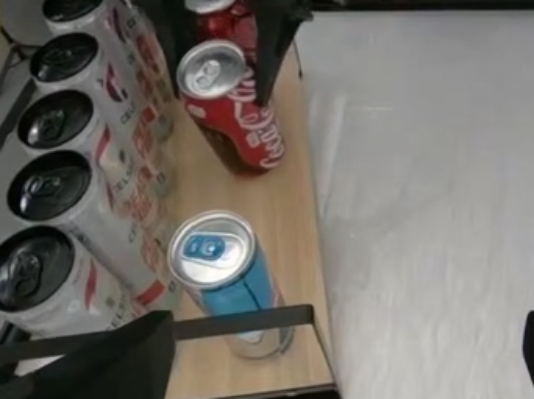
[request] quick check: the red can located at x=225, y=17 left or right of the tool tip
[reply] left
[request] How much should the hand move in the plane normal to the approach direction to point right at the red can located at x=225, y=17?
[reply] 2.7 inches left, then 3.4 inches up
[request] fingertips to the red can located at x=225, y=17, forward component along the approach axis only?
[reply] about 13.4 inches
